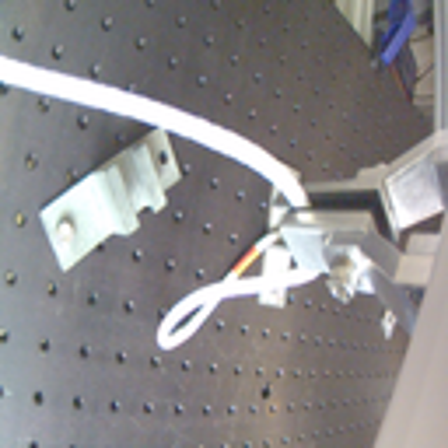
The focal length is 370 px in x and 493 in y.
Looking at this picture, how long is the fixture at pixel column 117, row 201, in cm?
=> The true length of the fixture at pixel column 117, row 201, not its pixel size, is 8.7 cm.
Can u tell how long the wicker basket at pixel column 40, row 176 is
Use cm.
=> The camera can't see the wicker basket from here.
